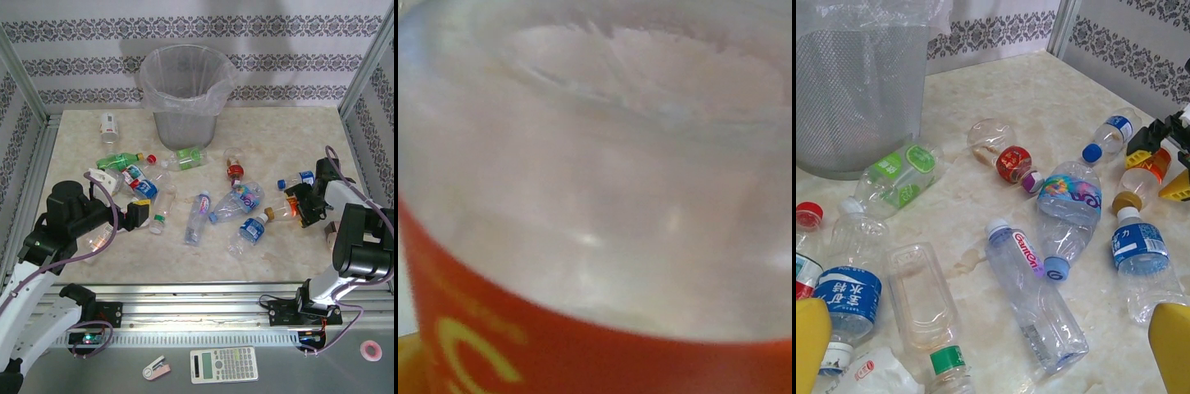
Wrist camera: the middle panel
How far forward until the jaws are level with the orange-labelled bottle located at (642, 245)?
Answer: Something like 0.8 cm.
